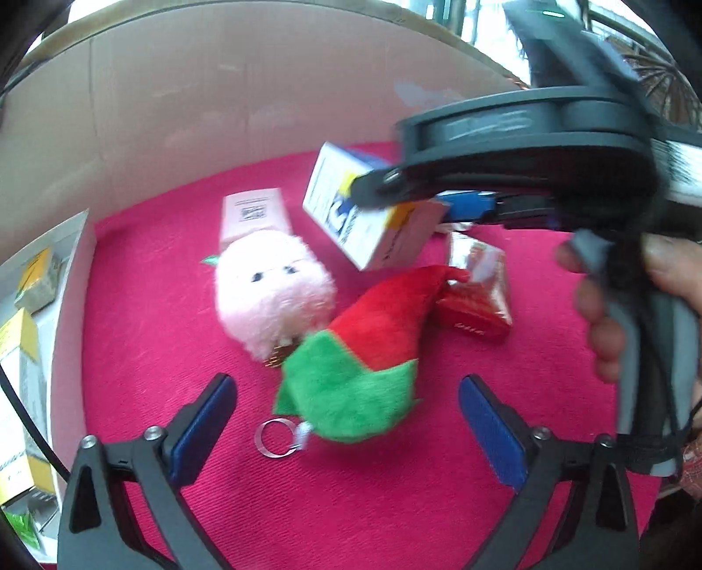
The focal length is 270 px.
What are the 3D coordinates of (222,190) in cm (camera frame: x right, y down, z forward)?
(-14.3, -12.3, 26.9)

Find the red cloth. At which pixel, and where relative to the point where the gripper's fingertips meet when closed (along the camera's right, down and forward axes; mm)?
[351,504], offset (2, 56, -37)

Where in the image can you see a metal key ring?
(277, 439)

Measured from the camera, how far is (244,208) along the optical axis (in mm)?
188

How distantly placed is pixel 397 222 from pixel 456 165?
6.6 centimetres

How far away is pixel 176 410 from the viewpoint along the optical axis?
112 mm

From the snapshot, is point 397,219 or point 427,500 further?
point 397,219

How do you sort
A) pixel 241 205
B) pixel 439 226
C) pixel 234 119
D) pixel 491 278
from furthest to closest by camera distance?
pixel 234 119, pixel 439 226, pixel 241 205, pixel 491 278

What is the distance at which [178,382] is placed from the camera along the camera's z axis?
122mm

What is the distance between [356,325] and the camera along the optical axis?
112 mm

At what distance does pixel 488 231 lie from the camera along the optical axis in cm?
25.5

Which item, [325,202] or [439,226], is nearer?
[325,202]

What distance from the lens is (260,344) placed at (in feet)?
0.41

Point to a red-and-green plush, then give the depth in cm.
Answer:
[369, 351], 10.0 cm

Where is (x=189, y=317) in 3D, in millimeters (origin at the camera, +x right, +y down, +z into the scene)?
(-101, 12, 152)

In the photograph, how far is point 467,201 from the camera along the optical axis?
142 mm

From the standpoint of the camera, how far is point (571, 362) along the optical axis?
148 mm

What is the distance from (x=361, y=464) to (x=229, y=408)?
64mm

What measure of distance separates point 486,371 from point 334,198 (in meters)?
0.14

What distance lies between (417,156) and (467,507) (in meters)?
0.15
